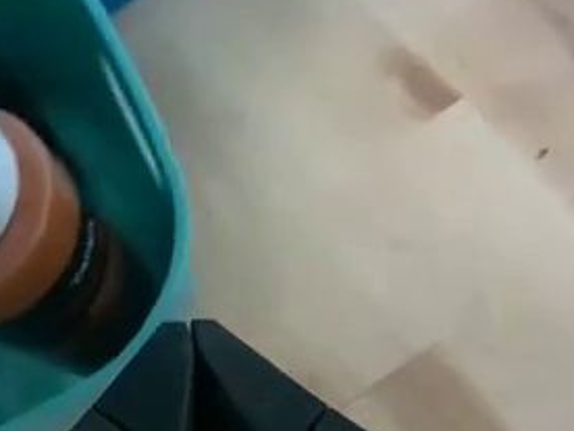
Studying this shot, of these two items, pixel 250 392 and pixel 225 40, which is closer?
pixel 250 392

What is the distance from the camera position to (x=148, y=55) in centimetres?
19.5

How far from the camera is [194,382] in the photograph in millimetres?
84

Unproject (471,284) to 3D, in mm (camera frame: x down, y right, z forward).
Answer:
(16, 41, 169)

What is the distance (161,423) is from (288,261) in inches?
4.11

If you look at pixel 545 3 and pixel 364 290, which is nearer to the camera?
pixel 364 290

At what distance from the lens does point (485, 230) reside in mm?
174

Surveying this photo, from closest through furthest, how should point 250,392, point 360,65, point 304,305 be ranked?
point 250,392, point 304,305, point 360,65

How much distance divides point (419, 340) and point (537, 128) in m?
0.060

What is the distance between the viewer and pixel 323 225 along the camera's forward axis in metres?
0.175

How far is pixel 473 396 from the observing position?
0.528ft

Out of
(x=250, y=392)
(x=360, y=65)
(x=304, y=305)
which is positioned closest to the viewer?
(x=250, y=392)

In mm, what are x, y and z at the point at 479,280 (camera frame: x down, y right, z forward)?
(15, 43, 170)

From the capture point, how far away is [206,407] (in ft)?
0.279

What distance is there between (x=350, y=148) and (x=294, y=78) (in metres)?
0.026

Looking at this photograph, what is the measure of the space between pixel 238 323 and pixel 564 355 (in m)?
0.072

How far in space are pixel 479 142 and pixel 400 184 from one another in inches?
0.84

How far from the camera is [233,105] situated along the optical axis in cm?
18.7

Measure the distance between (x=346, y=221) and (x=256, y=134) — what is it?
3.3cm

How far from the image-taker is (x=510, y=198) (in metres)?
0.176

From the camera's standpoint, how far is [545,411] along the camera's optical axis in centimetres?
16.0

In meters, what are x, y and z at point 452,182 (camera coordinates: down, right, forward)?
(-0.008, 0.039, 0.178)
